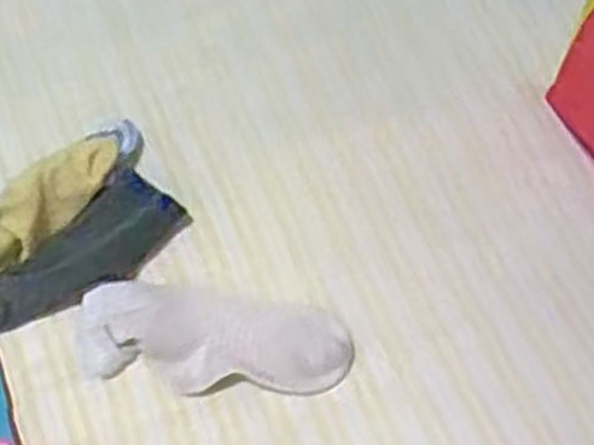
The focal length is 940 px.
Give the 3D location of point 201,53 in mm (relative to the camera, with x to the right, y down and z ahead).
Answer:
(-69, -122, 697)

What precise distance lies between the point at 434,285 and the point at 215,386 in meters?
0.155

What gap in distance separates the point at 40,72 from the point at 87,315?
0.649 ft

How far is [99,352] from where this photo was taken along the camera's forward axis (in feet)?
1.937

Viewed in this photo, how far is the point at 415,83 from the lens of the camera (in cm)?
67.2

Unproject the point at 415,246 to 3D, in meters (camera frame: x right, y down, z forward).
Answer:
(0.080, 0.016, 0.626)

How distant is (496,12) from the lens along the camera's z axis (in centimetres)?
70.2

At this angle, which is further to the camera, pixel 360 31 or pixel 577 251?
pixel 360 31

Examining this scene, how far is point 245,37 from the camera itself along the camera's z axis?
0.701 m

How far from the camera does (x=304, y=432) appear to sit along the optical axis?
57.1 centimetres

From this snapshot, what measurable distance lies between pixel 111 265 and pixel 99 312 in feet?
0.101

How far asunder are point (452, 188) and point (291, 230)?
115mm

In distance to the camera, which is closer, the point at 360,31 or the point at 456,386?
the point at 456,386

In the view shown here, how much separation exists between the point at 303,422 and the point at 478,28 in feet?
1.056

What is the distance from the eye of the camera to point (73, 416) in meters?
0.584

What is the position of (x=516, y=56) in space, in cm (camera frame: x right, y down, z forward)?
(16.1, -12.3, 68.8)

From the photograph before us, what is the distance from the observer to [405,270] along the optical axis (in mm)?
617

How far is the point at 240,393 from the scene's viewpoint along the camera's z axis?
58.9cm

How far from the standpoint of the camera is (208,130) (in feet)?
2.188

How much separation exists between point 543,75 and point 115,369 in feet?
1.197
